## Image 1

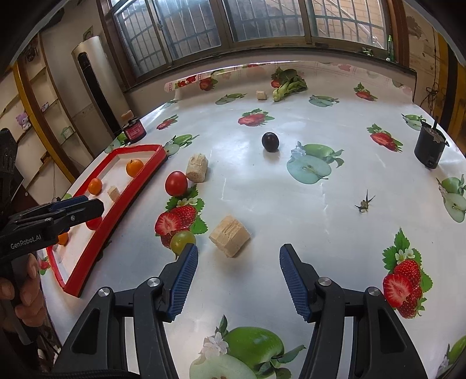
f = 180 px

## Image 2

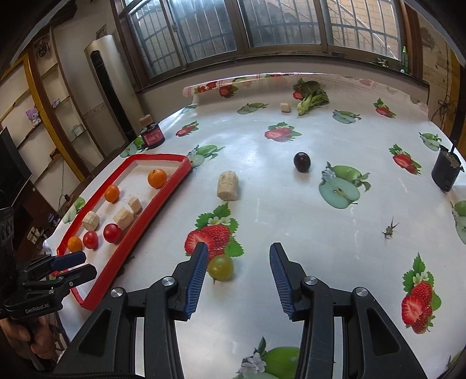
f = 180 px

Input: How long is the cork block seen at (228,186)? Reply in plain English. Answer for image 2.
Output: It's about 1.7 inches long.
